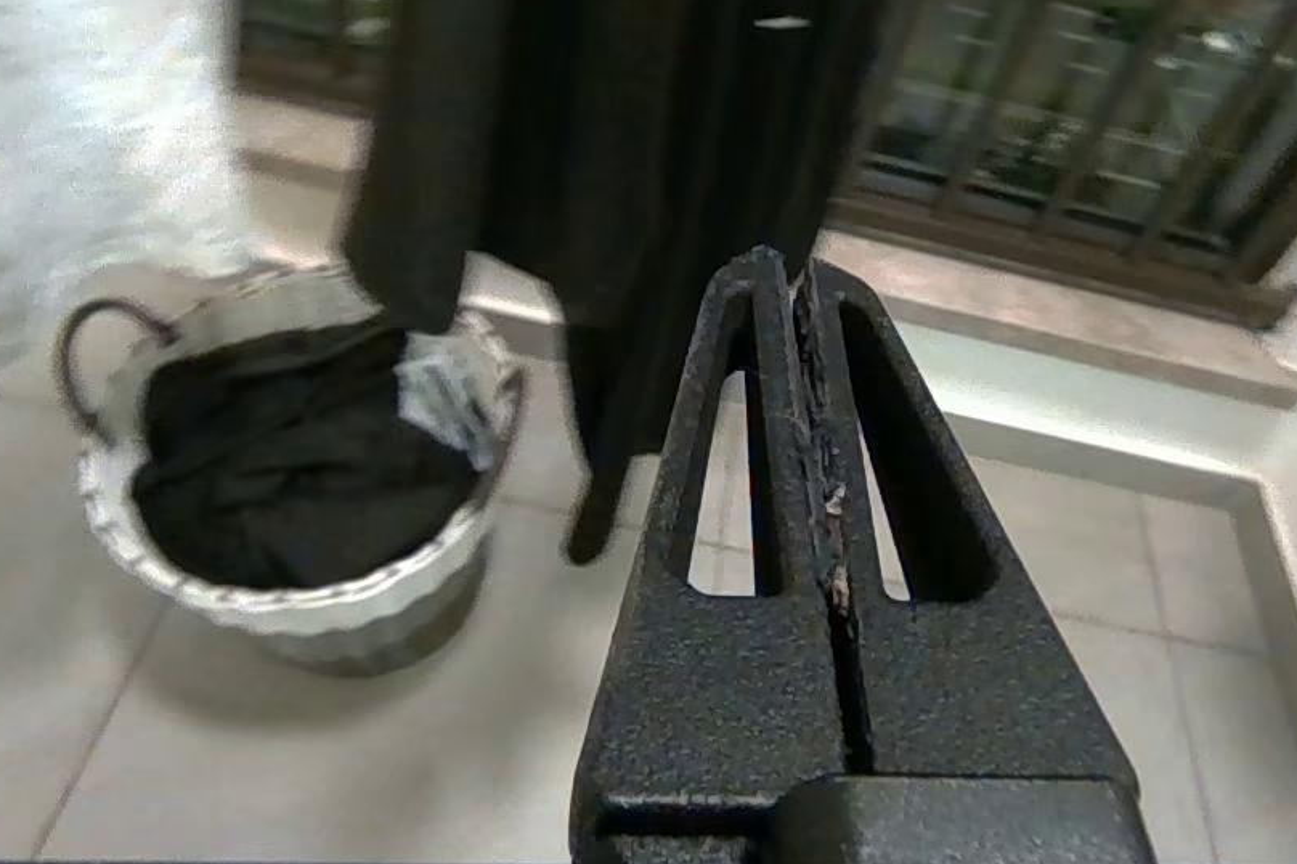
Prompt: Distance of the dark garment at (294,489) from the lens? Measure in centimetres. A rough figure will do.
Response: 88 centimeters

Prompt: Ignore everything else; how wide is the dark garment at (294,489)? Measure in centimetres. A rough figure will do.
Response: 24 centimeters

